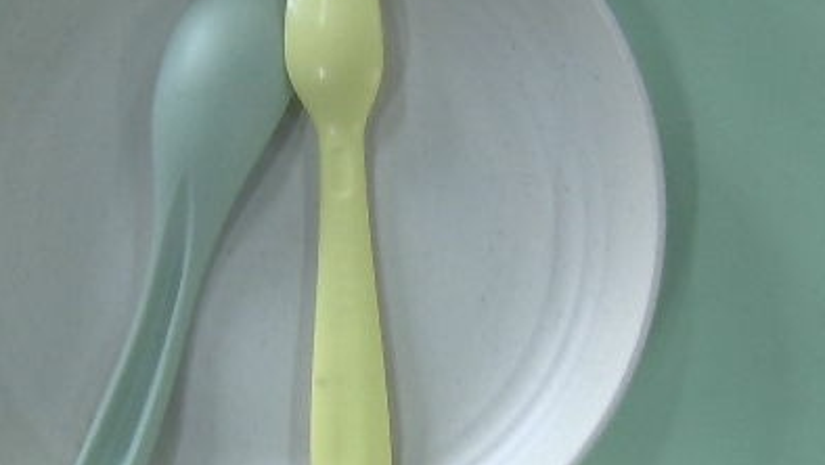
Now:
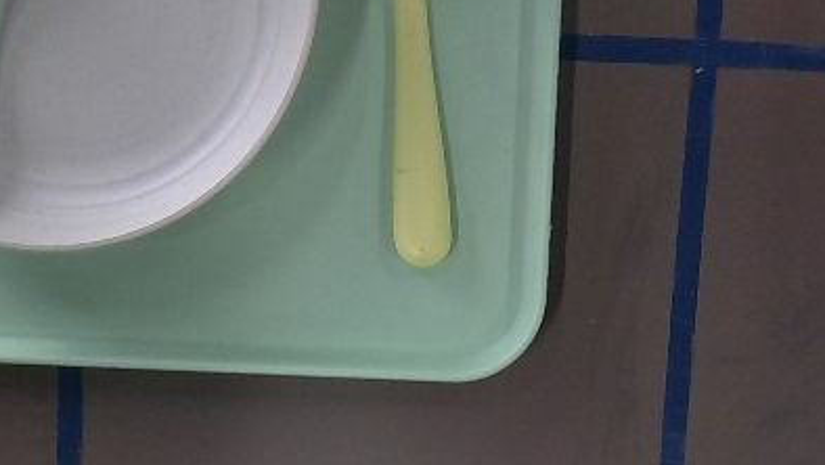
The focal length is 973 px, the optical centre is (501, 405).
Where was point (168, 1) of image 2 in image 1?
[429, 250]
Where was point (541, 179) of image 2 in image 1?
out of view
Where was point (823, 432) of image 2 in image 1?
out of view
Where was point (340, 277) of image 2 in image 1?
out of view
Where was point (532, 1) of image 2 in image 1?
out of view
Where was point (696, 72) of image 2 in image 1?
out of view
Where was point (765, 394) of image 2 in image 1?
out of view
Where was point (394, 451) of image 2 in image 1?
out of view
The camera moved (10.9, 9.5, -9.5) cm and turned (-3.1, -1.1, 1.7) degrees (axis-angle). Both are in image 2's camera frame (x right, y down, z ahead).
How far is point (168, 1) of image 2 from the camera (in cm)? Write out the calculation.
Same point in image 1: (429, 250)
Lens distortion: small
With the camera's turn undone = (429, 250) rotated by (3.1, 1.1, -1.7) degrees = (442, 198)
Parallax in x = 442 - 168 = 274 px
Pixels from centre = 442 - 501 = -59 px
Depth = (focal length × move right - pixels from centre × move ahead) / parallax = (973 × 10.9 - (-59) × (-9.5)) / 274 = (10605.7 - 560.5) / 274 = 10045.2 / 274 = 36.7 cm
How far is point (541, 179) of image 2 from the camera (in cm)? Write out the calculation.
Same point in image 1: out of view, so can't triangulate
Estimated depth ≈ 36.8 cm
